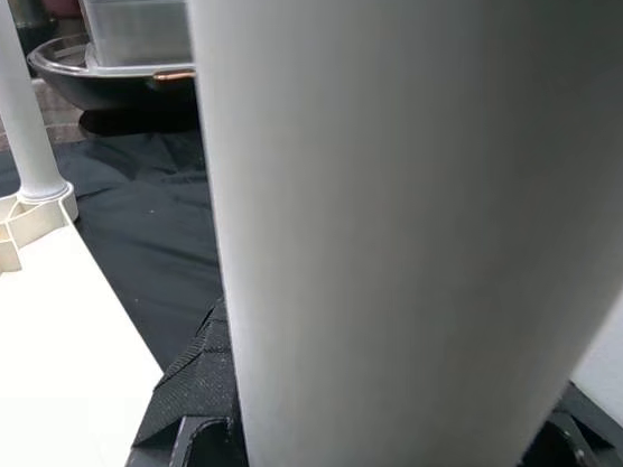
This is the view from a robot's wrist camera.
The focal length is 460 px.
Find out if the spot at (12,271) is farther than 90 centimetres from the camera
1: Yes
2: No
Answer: 2
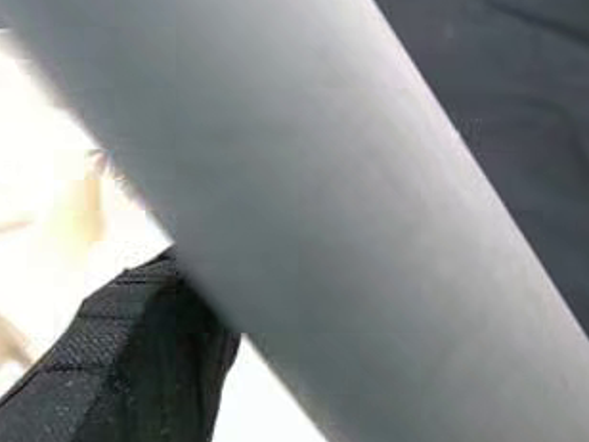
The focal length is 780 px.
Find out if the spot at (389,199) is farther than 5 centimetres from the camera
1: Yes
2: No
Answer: 1
